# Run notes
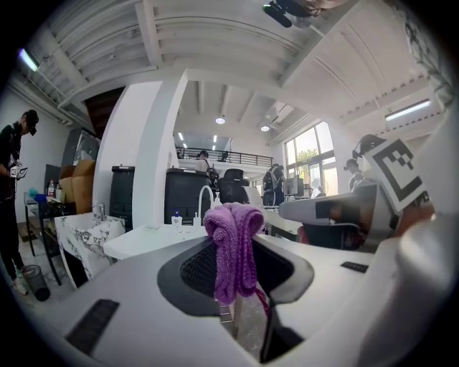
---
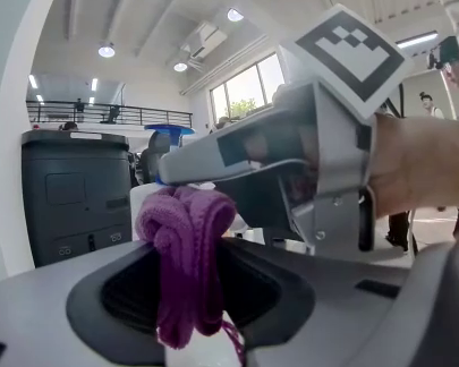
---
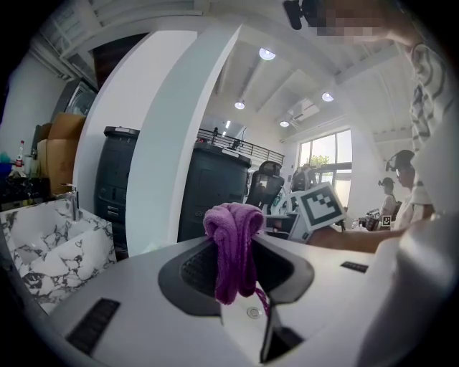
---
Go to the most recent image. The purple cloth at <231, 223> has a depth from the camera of 0.09 m.
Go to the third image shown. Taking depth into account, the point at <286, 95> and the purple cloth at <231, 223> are 6.18 m apart.
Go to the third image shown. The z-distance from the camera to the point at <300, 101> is 3.69 m.
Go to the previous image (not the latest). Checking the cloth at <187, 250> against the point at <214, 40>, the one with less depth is the cloth at <187, 250>.
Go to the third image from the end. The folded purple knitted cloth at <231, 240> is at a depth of 0.08 m.
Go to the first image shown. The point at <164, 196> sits 1.00 m from the camera.
